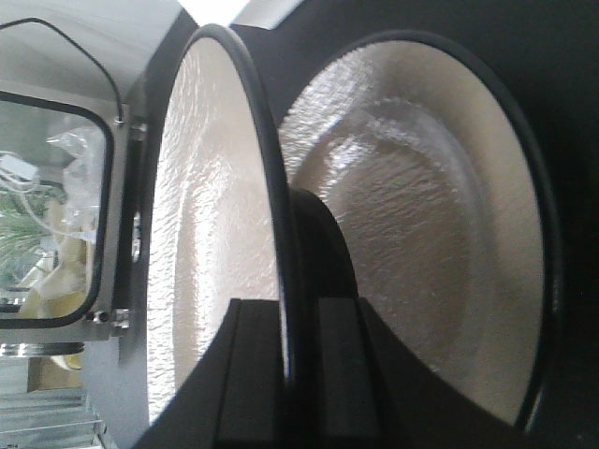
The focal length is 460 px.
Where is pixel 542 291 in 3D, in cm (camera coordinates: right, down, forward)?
(7.6, 2.5, 14.7)

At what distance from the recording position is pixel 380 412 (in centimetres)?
7.2

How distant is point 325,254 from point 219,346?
7.9cm

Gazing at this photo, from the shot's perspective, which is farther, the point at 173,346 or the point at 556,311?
the point at 173,346

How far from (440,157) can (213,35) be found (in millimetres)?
107

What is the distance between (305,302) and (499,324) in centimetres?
9.7

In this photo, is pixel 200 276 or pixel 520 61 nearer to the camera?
pixel 520 61

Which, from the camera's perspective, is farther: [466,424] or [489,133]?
[489,133]

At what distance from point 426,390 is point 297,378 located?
24 mm

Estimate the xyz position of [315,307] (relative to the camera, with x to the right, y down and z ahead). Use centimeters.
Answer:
(0.4, 2.1, 9.9)

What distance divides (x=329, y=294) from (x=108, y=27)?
0.790 meters

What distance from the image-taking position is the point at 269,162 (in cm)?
11.5

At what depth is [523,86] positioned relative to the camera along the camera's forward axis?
189 millimetres

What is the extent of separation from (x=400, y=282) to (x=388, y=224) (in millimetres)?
29

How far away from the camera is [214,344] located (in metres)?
0.091

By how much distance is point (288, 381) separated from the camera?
0.085 meters

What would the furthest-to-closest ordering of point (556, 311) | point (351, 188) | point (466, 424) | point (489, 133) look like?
point (351, 188)
point (489, 133)
point (556, 311)
point (466, 424)

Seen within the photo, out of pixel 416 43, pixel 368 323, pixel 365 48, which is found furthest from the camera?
pixel 365 48

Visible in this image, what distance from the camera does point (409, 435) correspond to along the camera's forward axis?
63mm

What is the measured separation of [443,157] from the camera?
0.665ft

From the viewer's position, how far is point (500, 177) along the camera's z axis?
167 millimetres

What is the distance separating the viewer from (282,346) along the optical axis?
90mm

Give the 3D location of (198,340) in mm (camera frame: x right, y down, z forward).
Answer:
(-52, 67, 243)
